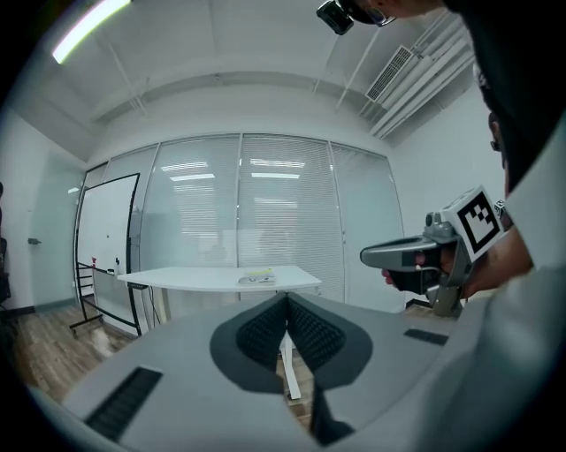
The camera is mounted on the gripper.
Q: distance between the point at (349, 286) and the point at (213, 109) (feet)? 9.1
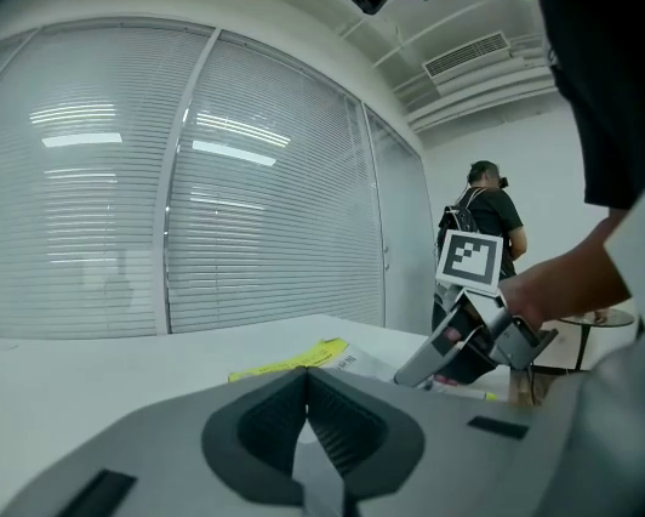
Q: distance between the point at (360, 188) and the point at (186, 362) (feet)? 3.5
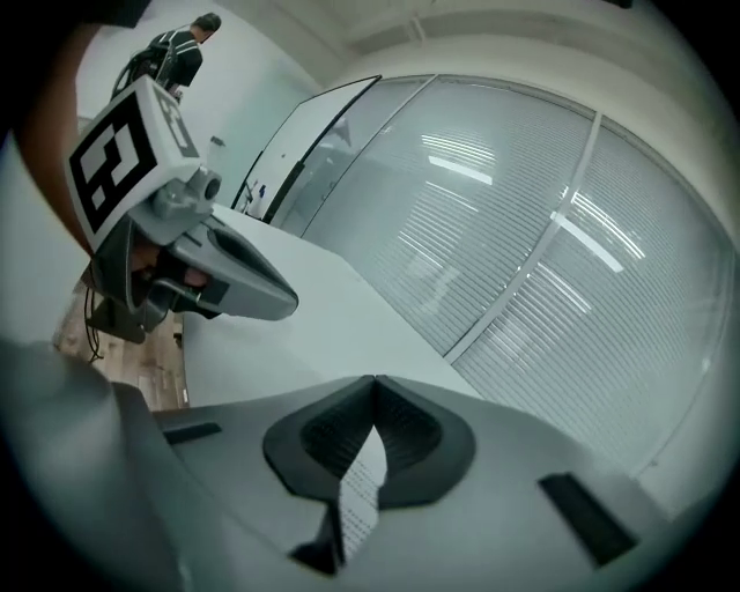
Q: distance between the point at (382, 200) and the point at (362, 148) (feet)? 1.6
